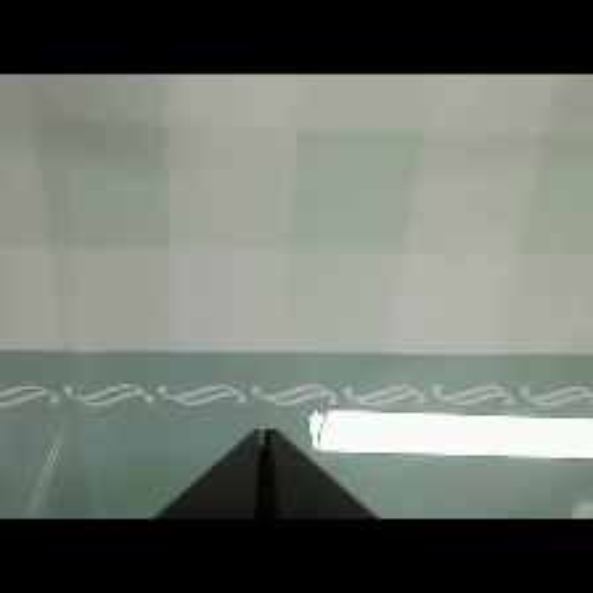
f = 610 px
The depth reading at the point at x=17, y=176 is 19.7 centimeters.
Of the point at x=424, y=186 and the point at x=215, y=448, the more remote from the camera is the point at x=215, y=448.
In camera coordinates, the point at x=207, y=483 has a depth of 14.9 centimeters.
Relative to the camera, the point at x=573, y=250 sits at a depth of 22.6 centimeters.
